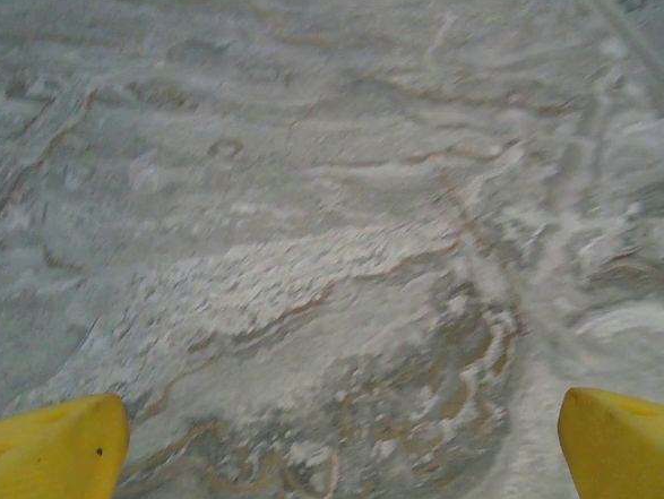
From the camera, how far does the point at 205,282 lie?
161 millimetres

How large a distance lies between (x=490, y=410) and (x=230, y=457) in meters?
0.081

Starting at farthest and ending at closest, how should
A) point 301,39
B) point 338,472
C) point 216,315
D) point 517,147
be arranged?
1. point 301,39
2. point 517,147
3. point 216,315
4. point 338,472

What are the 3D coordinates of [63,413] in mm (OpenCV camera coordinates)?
(-50, 30, 82)

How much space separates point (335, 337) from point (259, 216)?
0.195 ft

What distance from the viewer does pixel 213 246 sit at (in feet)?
0.557

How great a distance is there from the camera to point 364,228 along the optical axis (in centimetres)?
17.7

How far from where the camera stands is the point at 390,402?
0.140 m

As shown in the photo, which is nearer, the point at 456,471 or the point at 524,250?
the point at 456,471

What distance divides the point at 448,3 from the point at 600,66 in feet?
0.325

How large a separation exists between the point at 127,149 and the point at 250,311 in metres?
0.100

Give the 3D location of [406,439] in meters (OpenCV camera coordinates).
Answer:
(0.023, 0.058, 0.134)

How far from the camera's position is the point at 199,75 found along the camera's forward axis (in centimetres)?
22.7

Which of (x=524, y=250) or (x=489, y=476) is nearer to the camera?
(x=489, y=476)

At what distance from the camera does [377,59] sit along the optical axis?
0.788 ft

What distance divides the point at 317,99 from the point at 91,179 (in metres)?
0.110

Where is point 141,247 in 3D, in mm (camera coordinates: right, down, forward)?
(-72, -1, 168)

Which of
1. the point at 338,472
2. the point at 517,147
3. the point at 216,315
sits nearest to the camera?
the point at 338,472

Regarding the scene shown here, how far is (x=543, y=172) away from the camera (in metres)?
0.198

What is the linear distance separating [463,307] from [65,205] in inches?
6.34

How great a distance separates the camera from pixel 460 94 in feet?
0.744

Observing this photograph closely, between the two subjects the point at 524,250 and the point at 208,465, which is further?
the point at 524,250

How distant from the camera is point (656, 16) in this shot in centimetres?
33.6
